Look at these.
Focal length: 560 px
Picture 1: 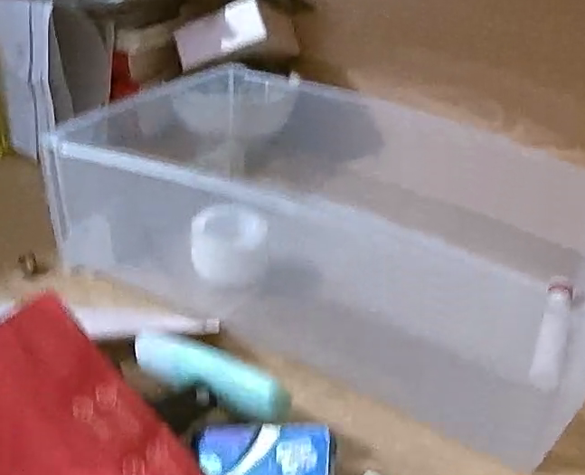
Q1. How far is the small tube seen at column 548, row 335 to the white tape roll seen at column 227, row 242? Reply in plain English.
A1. They're about 12.7 cm apart.

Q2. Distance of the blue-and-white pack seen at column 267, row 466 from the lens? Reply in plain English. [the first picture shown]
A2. 16.6 cm, roughly.

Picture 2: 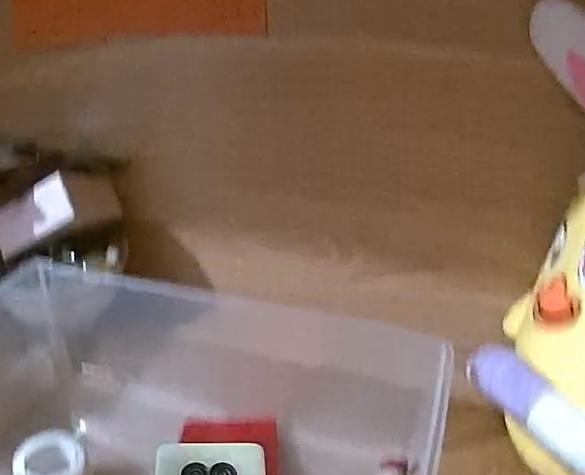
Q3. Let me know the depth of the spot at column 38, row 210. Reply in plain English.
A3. Close to 36.3 cm.

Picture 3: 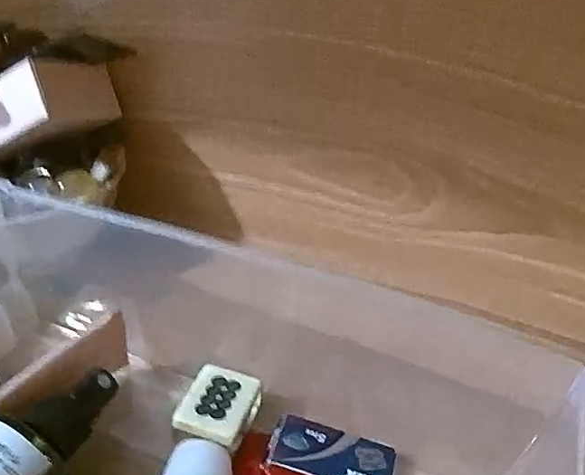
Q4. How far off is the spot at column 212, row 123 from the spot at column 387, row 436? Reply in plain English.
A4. It comes to 19.2 cm.

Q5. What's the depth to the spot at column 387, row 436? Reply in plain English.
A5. The depth is 20.9 cm.

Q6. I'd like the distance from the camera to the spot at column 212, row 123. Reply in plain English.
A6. Depth: 30.9 cm.

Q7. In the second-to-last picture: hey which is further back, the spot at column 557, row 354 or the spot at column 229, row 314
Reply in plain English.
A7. I'd go with the spot at column 229, row 314.

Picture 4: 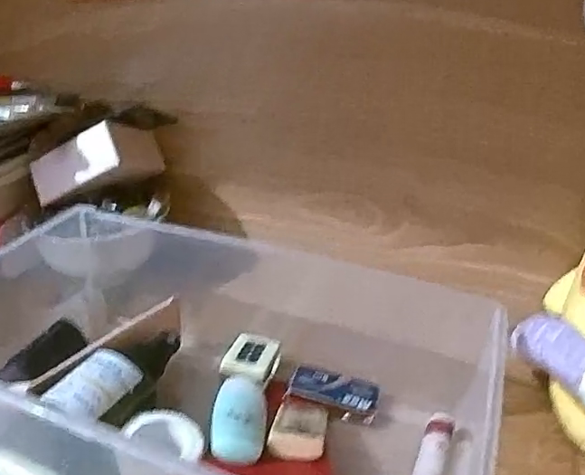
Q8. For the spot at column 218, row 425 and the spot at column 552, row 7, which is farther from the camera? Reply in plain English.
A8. I think the spot at column 552, row 7.

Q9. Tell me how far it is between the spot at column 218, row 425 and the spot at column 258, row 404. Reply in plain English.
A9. ~2.8 cm

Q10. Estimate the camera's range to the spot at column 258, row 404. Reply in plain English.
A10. Close to 25.5 cm.

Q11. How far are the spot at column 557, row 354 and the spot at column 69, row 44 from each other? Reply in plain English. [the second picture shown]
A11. Roughly 38.8 cm in a straight line.

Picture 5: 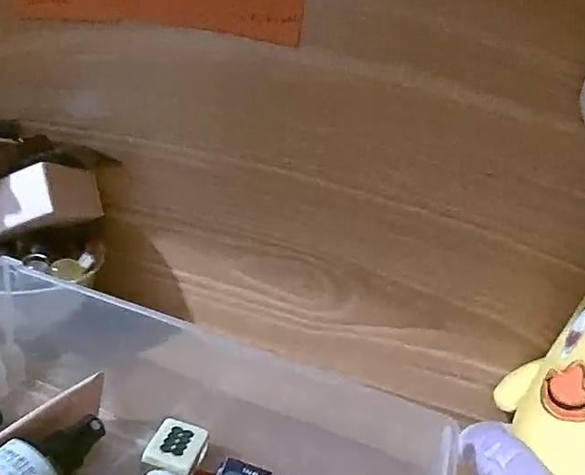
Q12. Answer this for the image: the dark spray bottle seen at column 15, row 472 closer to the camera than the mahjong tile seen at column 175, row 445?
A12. Yes.

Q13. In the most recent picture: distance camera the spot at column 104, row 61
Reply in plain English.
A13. 35.7 cm from the camera.

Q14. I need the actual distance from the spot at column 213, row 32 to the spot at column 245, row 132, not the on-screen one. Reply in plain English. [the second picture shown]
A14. Estimated: 7.5 cm.

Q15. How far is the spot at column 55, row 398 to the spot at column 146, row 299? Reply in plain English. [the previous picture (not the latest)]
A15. They're about 12.8 cm apart.

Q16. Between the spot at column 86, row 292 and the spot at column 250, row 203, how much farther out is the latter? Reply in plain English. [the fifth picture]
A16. Approximately 9.2 cm.

